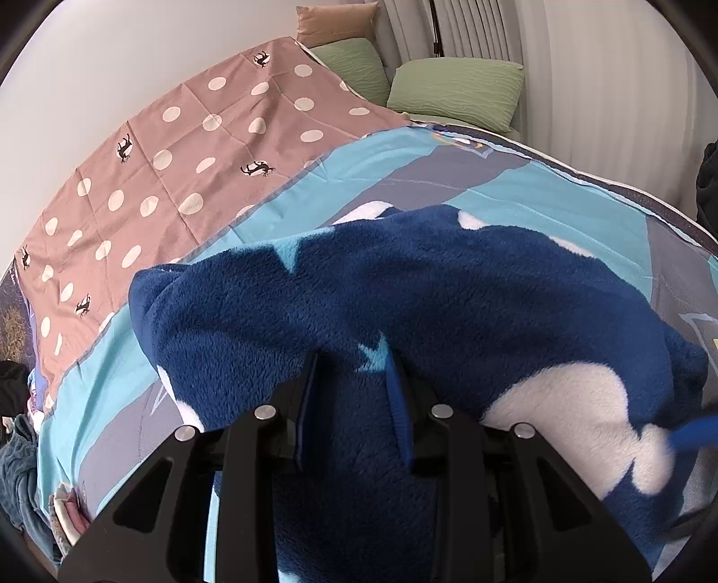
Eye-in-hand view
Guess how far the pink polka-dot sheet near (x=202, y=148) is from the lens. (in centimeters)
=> 67.0
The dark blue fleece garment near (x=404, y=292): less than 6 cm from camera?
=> No.
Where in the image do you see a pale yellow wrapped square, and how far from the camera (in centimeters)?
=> Not in this picture.
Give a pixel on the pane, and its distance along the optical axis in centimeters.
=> Not in frame.
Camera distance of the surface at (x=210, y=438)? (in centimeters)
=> 6.8
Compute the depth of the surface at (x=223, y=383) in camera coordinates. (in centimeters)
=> 10.6
